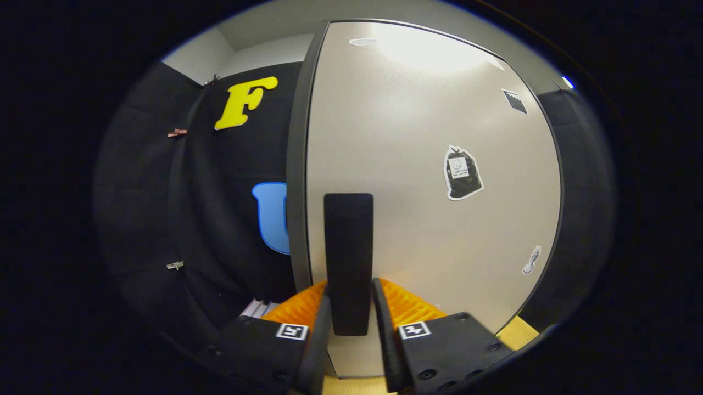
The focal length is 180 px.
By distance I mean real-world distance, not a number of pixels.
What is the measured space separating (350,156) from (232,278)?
2.353 ft

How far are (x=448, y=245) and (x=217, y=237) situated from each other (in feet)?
2.334

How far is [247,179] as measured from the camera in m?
0.549

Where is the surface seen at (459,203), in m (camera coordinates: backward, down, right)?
(-0.145, -0.001, 0.094)

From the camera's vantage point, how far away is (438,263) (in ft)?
0.489

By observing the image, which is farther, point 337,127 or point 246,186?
point 246,186

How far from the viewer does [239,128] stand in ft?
1.763

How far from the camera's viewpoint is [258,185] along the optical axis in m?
0.557

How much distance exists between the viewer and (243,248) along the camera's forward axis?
0.540m

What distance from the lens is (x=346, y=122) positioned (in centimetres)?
13.6

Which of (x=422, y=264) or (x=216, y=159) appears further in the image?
(x=216, y=159)

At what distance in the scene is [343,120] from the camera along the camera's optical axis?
13.5 centimetres

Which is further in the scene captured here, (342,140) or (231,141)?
(231,141)

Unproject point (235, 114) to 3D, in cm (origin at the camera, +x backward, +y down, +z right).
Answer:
(-53.0, -43.1, -50.3)

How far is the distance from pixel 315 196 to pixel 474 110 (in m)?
0.201

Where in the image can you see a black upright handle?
[349,258]

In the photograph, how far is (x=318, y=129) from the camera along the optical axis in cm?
13.5

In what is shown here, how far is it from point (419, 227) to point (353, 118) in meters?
0.119

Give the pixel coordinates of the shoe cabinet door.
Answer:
[429,181]
